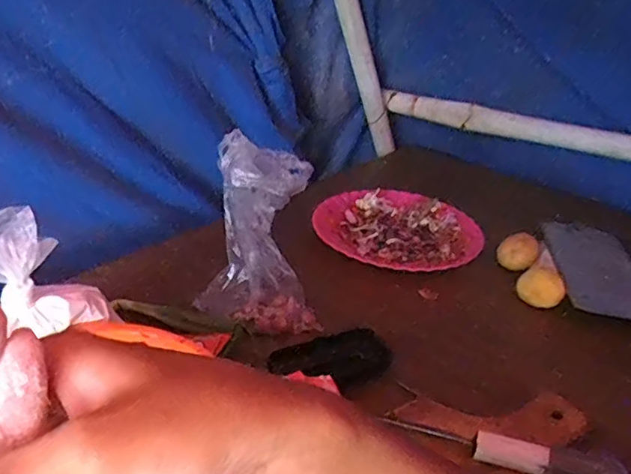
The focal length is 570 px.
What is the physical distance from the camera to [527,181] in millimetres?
1073

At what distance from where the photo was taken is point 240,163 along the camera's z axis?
0.463 metres

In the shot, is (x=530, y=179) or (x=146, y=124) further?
(x=530, y=179)

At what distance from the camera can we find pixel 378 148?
115.2 centimetres

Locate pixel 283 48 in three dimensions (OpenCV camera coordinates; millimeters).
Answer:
(-53, -311, 941)

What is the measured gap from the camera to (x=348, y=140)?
1121 millimetres

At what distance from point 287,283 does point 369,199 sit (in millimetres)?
290

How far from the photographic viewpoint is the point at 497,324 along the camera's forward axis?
72.3 centimetres

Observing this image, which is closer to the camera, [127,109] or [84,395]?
[84,395]

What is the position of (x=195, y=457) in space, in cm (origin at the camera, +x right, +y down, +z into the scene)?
(-3.8, 6.9, 17.9)

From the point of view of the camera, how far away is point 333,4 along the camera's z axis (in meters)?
0.926

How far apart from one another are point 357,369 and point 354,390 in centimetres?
2.0

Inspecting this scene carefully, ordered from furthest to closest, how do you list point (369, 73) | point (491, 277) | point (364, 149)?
point (364, 149) > point (369, 73) > point (491, 277)

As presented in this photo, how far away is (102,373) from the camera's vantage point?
0.192 metres

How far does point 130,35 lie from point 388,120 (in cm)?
50.7

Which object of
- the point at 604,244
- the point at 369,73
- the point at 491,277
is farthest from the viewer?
the point at 369,73

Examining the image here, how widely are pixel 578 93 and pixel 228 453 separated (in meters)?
0.831

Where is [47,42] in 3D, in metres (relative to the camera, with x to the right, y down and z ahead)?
(-0.332, -0.241, 0.705)

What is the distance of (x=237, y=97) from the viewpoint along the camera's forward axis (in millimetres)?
908

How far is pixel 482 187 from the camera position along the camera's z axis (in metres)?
1.140

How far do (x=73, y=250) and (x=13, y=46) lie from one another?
0.888ft

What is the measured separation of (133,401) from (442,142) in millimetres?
980
